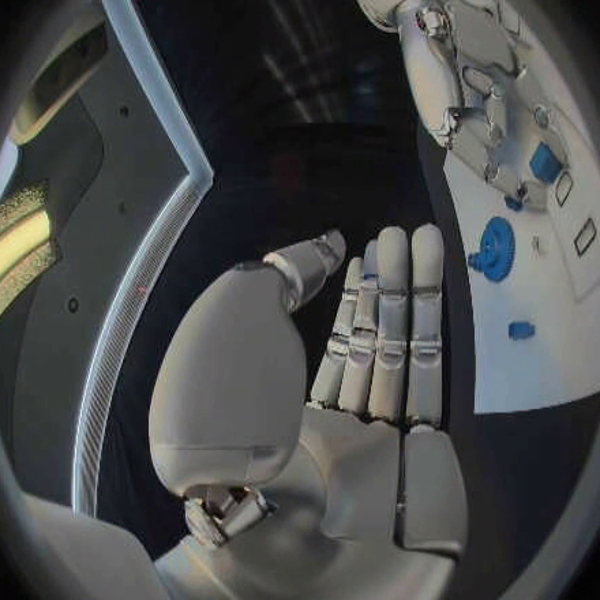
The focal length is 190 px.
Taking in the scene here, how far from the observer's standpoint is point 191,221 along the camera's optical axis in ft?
4.448

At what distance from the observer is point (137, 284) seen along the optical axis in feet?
3.505

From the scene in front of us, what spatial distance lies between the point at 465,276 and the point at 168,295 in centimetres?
144.0

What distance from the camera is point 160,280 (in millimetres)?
1203

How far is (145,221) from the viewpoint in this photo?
1109 millimetres

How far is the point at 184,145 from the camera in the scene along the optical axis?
1.200 meters

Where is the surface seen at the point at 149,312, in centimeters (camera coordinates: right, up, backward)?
(-110.0, -7.6, -108.8)

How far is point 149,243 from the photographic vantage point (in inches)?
44.60

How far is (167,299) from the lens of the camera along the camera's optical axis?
1.065 meters

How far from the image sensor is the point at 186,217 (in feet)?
4.477

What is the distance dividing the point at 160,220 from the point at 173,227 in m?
0.128

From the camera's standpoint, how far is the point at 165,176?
46.18 inches

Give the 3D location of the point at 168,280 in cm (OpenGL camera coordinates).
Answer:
(-95.6, 11.4, -114.5)

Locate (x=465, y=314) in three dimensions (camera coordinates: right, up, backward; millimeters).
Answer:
(260, -18, -220)
